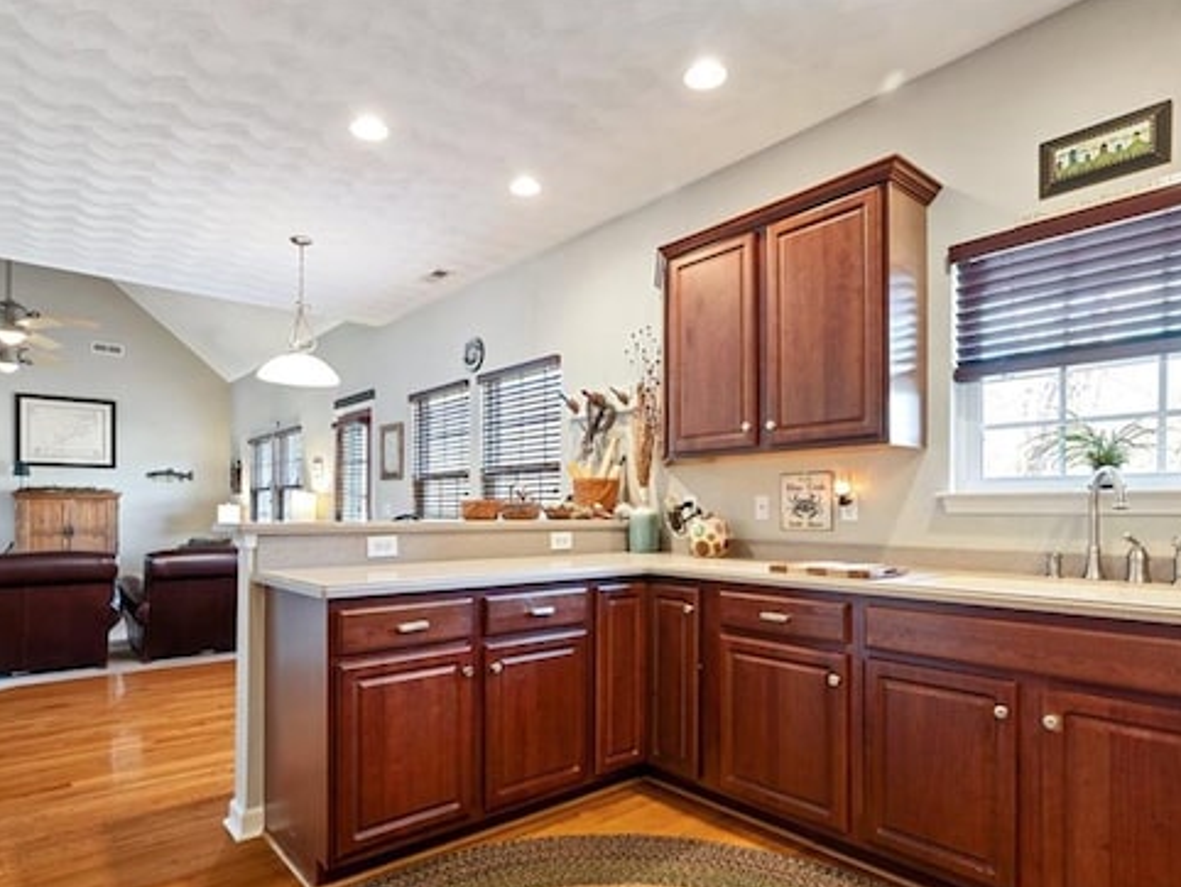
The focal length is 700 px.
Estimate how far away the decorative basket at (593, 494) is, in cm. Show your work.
Edge pixels: (571, 495), (619, 495)
Physical size ≈ 27.6 cm
Apparent size = 619 - 571 = 48 px
Distance = focal length * physical size / apparent size = 700 * 27.6 / 48 = 402.5 cm
